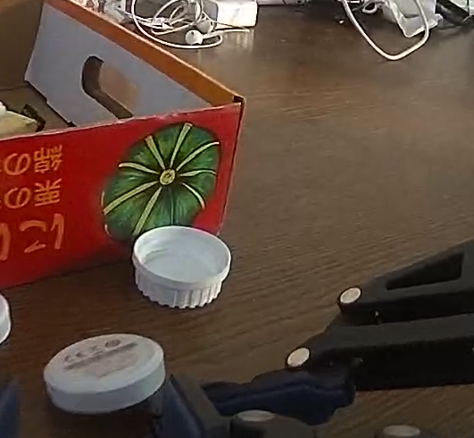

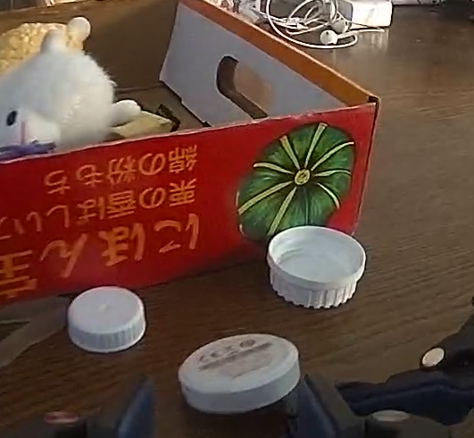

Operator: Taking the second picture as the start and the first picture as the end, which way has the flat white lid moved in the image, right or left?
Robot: left
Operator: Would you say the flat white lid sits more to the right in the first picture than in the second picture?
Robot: no
